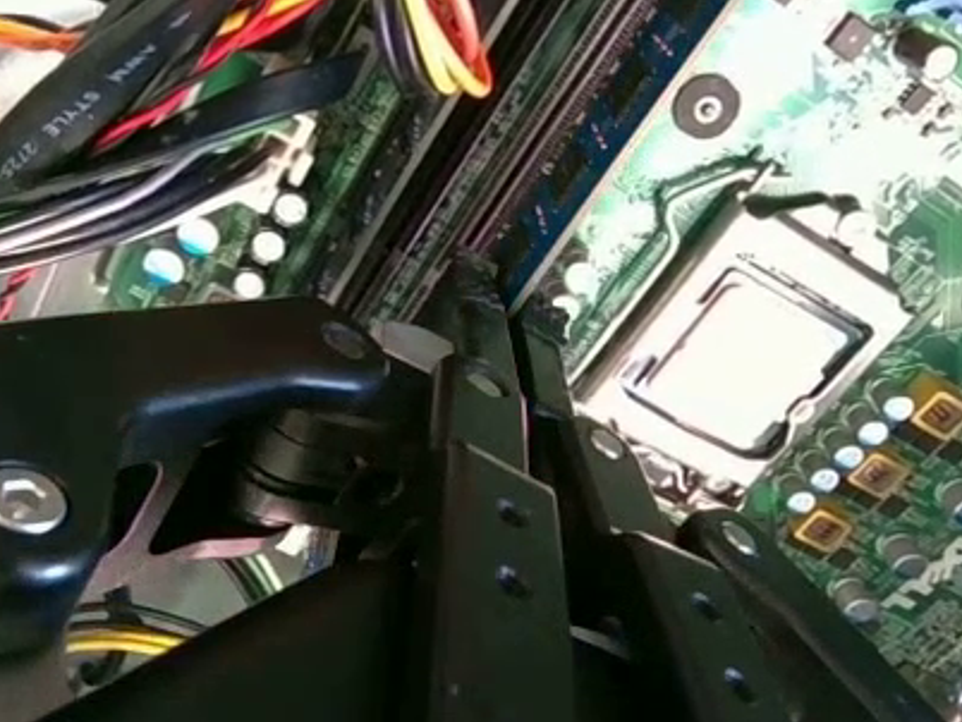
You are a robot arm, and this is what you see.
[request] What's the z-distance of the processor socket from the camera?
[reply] about 18.7 centimetres
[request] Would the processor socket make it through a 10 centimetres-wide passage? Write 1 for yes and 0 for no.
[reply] 1
